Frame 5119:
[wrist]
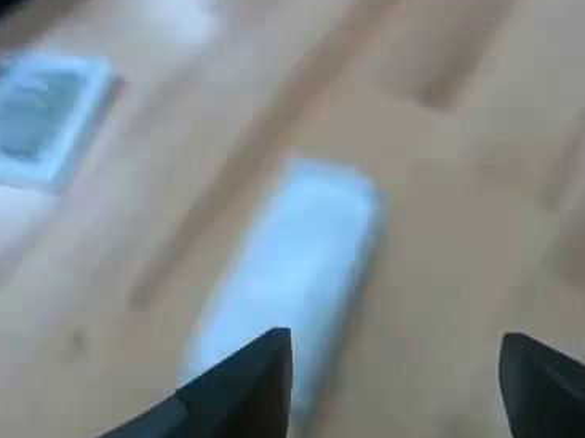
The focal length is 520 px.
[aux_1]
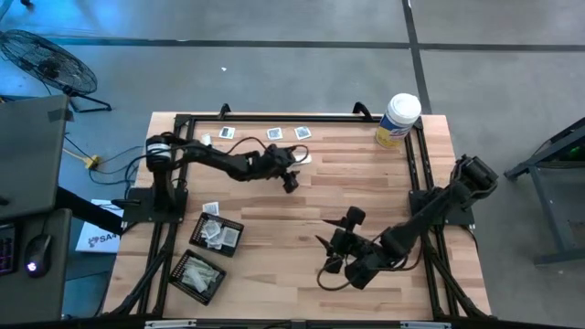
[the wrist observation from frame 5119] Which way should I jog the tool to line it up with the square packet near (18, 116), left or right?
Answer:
left
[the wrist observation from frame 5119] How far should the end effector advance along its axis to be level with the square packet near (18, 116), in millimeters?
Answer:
95
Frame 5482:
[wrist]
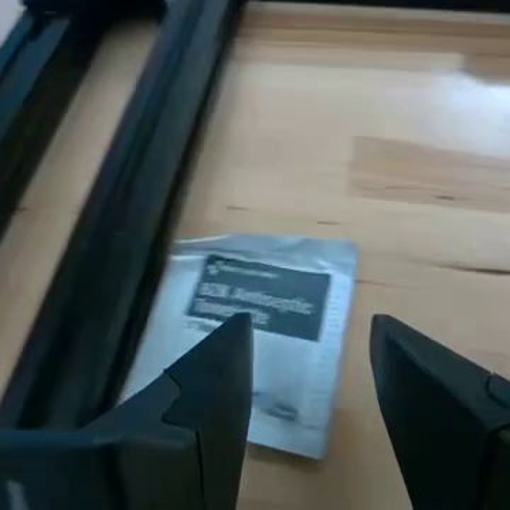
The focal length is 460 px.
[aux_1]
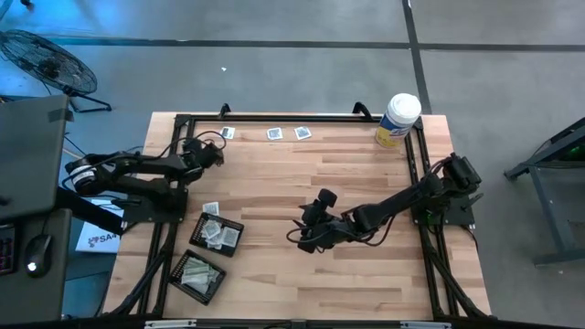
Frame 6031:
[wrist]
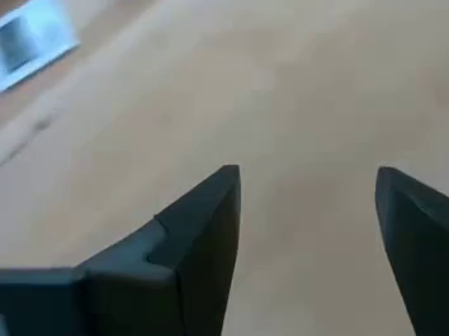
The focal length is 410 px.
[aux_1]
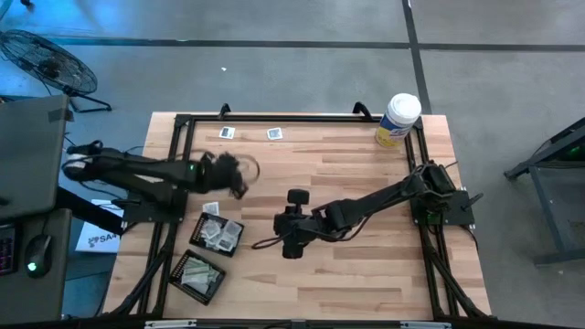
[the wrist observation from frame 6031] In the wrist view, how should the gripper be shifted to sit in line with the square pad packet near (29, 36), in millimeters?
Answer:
left 171, then up 16
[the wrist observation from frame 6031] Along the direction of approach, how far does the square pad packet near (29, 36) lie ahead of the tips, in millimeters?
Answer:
170
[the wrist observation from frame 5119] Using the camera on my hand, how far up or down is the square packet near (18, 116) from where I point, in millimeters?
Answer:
up 46
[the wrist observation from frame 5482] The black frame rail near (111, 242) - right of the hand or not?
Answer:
No
